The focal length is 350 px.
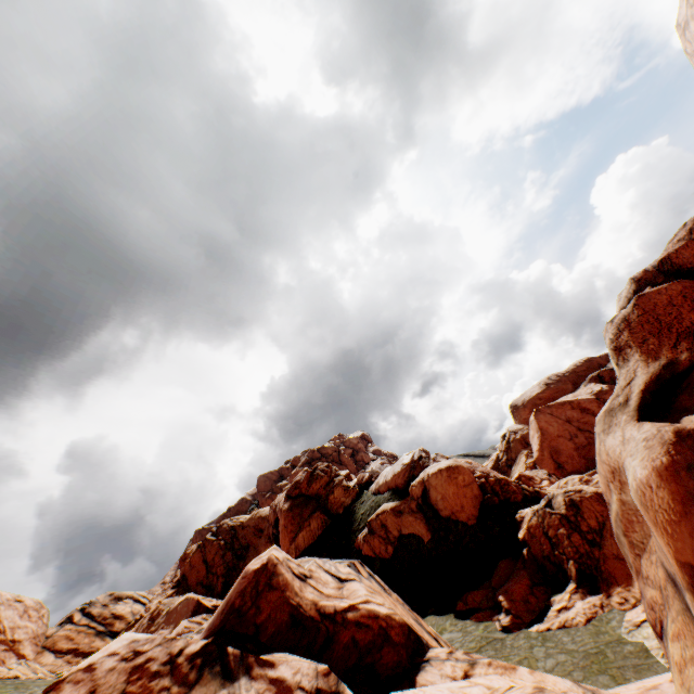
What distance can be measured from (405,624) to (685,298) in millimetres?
14431

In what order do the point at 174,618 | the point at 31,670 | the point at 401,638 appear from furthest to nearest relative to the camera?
the point at 31,670
the point at 174,618
the point at 401,638

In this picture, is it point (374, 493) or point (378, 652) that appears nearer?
point (378, 652)

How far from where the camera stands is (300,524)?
152 feet

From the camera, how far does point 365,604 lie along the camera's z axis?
12453mm

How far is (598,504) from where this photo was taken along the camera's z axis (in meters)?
22.3

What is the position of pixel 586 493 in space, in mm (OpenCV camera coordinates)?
(15945, 9799, 23141)

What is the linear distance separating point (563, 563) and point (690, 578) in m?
20.1

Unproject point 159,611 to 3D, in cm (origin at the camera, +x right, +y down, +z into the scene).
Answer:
(-1989, 2808, 3691)

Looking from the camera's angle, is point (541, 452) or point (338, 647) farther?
point (541, 452)

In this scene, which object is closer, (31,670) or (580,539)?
(580,539)

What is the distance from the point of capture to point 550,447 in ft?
171

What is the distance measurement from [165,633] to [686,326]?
150 ft

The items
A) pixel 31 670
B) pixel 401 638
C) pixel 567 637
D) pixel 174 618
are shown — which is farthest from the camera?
pixel 31 670

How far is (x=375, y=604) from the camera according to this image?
12.7 m

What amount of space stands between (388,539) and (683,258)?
30390 millimetres

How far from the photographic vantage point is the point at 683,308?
10.9 meters

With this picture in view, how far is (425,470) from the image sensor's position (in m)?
34.3

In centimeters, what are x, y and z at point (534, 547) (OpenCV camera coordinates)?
(1283, 1372, 2380)

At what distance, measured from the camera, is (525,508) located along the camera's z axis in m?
27.8

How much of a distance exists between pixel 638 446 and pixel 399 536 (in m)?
29.5

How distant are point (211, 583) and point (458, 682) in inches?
2363

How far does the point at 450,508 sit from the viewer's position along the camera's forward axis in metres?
30.0
